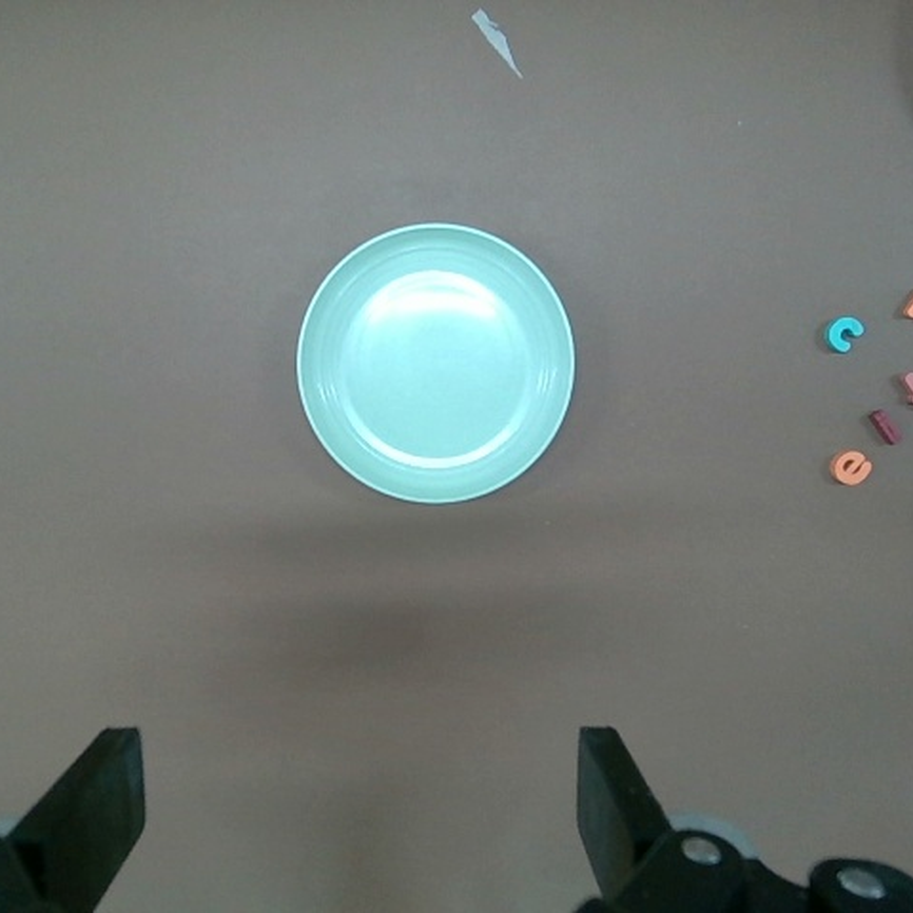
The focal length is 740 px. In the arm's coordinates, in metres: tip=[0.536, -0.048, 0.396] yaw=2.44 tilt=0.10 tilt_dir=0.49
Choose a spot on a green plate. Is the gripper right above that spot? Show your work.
Green plate: at (436, 364)
Spot straight below the gripper: (414, 455)
Gap right in the picture ≈ 0.017 m
Gap up in the picture ≈ 0.067 m
Picture right, in the arm's axes = (cos(yaw), sin(yaw)) = (cos(2.44), sin(2.44)) = (-0.764, 0.645)
Picture up, in the arm's axes = (-sin(yaw), cos(yaw)) = (-0.645, -0.764)
Move = gap right * picture right + gap up * picture up = 0.017 * (-0.764, 0.645) + 0.067 * (-0.645, -0.764) = (-0.056, -0.040) m
Goal = tip + move = (0.536, -0.048) + (-0.056, -0.040) = (0.480, -0.088) m
Length of the move = sqrt((-0.056)^2 + (-0.040)^2) = 0.069 m
Lined up (within 0.02 m)? 0.069 >= 0.02, so no
